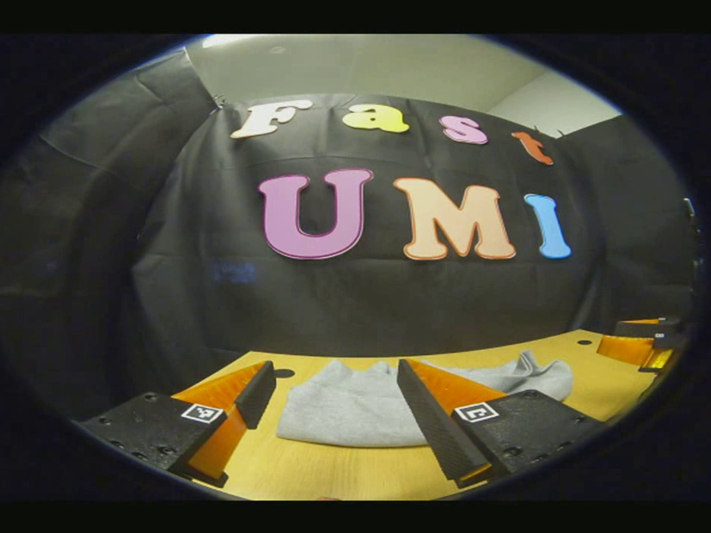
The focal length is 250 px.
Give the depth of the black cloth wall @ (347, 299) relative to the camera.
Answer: Approximately 68.2 centimetres.
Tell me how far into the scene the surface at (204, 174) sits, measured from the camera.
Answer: Approximately 65.7 centimetres.
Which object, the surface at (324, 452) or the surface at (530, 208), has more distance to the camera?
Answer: The surface at (530, 208).
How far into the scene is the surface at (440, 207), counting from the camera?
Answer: Approximately 68.3 centimetres.
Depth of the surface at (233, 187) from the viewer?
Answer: Approximately 67.0 centimetres.
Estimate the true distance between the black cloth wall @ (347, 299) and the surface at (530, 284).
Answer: Approximately 56.3 centimetres.
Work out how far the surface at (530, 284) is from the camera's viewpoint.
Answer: Approximately 59.5 centimetres.
